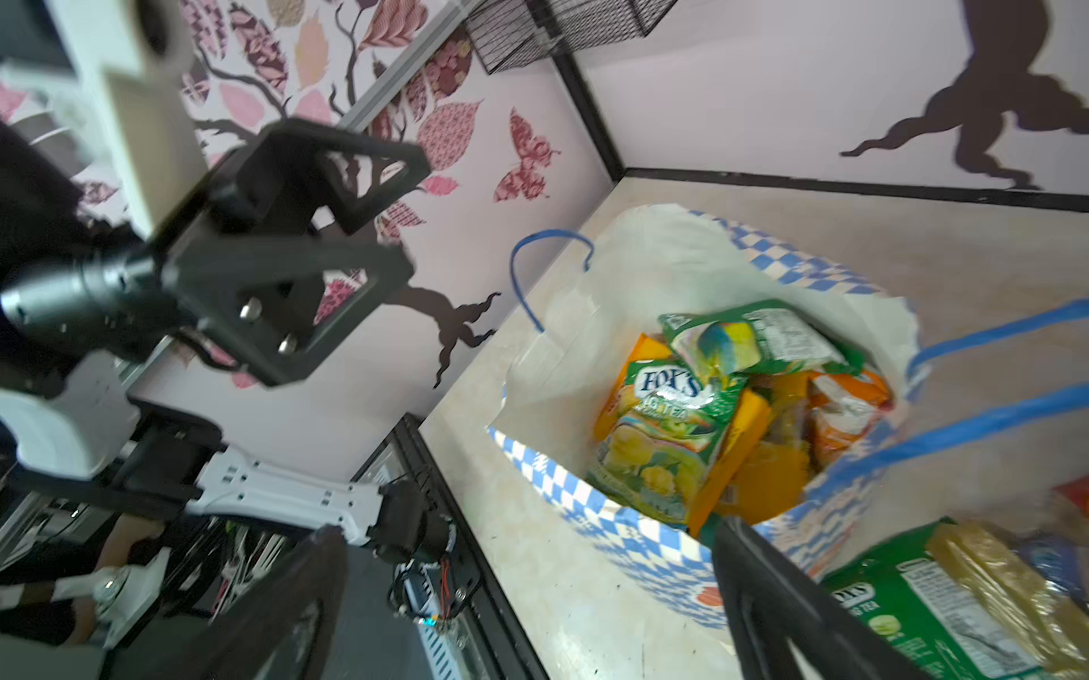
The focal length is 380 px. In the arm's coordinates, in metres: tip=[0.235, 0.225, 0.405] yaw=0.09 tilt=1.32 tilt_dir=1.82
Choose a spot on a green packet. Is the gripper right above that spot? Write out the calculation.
Green packet: pixel (919, 600)
Spot straight below the gripper: below the image
Gap right in the image ≈ 0.125 m
Gap up in the image ≈ 0.043 m
Image right, in the arm's axes = (cos(yaw), sin(yaw)) = (cos(0.09), sin(0.09)) = (0.996, 0.090)
Image up, in the arm's axes = (-sin(yaw), cos(yaw)) = (-0.090, 0.996)
Move = gap right × image right + gap up × image up = 0.125 × (0.996, 0.090) + 0.043 × (-0.090, 0.996) = (0.121, 0.054) m
Target = tip + move = (0.235, 0.225) + (0.121, 0.054) = (0.356, 0.279) m
Length of the move = √(0.121² + 0.054²) = 0.133 m
Lined up (within 0.02 m)? 0.133 ≥ 0.02, so no
